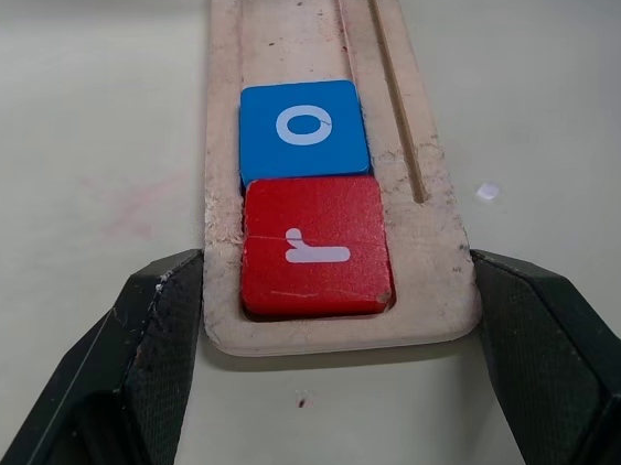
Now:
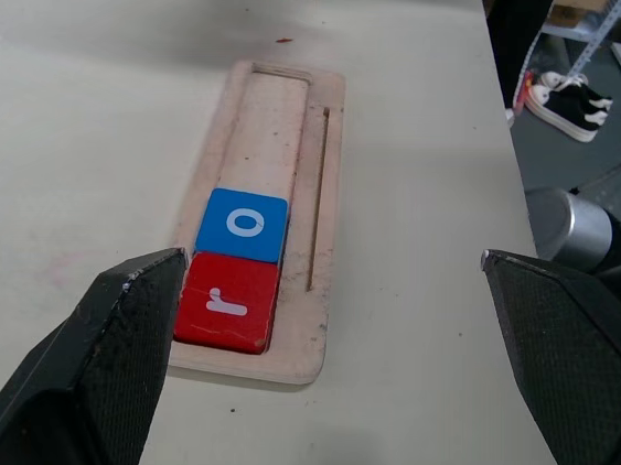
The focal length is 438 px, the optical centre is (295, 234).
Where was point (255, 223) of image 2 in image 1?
[318, 122]
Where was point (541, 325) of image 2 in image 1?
on the gripper
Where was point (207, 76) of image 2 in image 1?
out of view
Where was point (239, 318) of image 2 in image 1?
[341, 266]
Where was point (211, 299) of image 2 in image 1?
[290, 246]
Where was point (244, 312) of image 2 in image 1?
[345, 255]
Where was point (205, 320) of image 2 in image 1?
[291, 279]
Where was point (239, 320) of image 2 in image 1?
[342, 268]
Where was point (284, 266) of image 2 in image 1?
[376, 174]
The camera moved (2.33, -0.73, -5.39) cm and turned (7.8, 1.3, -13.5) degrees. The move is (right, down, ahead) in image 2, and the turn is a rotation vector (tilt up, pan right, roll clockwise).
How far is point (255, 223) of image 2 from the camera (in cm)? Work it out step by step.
In image 1: (318, 122)
Lens distortion: small
Corrected for the turn = (318, 122) rotated by (-7.8, -1.3, 13.5) degrees = (326, 190)
Disparity in x = 326 - 255 = 71 px
Pixels from centre = 326 - 295 = 31 px
Depth = (focal length * move right - pixels from centre * move ahead) / disparity = (438 * 2.33 - 31 * (-5.39)) / 71 = (1020.54 - (-167.09)) / 71 = 1187.63 / 71 = 16.7 cm
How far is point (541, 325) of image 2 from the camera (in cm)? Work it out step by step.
In image 1: it moves with the camera, so can't triangulate
Depth: about 8.0 cm
